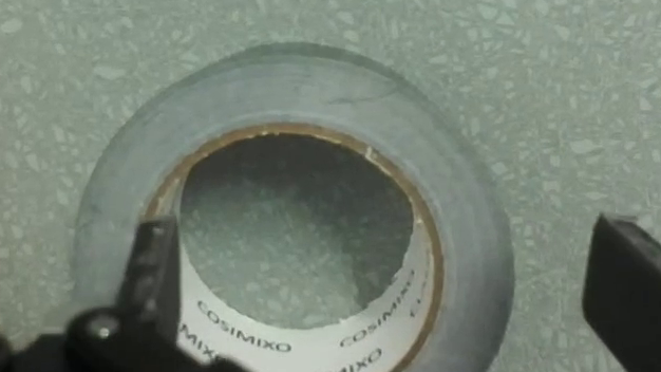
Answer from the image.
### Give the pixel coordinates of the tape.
(291, 85)

